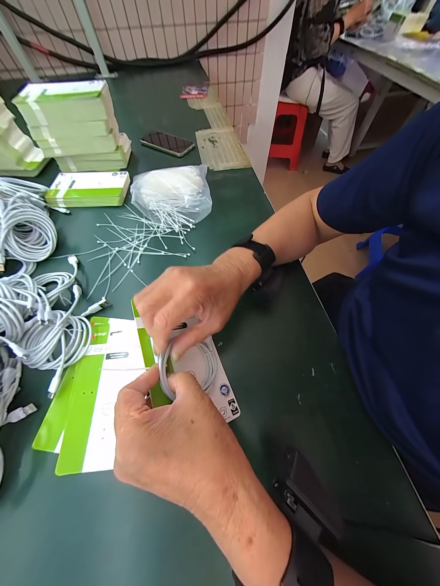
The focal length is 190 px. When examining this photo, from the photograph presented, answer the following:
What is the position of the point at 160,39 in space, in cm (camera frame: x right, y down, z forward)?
(-25.8, -109.8, 84.1)

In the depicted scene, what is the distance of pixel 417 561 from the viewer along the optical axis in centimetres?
18.5

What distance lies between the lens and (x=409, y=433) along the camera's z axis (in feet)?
0.658

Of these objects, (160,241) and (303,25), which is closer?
(160,241)

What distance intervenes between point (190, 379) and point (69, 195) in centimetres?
51.0

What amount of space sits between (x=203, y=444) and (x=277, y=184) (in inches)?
79.56

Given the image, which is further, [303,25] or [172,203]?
[303,25]

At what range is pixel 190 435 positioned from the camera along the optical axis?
0.509ft

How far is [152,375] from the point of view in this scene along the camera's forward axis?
20.0 cm

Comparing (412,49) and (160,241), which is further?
(412,49)

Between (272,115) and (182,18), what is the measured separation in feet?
2.277

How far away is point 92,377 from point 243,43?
1364 mm

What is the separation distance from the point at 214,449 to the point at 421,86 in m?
1.584

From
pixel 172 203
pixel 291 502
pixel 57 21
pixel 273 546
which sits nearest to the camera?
pixel 273 546

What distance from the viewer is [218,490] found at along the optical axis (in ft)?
0.459

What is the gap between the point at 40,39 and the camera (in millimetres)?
737

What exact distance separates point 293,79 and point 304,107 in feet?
0.668

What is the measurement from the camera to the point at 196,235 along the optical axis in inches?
16.43

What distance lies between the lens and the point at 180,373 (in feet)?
0.684

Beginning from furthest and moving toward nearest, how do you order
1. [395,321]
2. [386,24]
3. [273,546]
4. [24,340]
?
1. [386,24]
2. [24,340]
3. [395,321]
4. [273,546]

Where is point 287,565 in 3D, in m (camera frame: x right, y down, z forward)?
(0.045, 0.183, 0.130)

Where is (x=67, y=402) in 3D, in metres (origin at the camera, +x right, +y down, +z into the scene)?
(-0.207, 0.149, 0.263)

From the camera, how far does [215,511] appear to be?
138mm
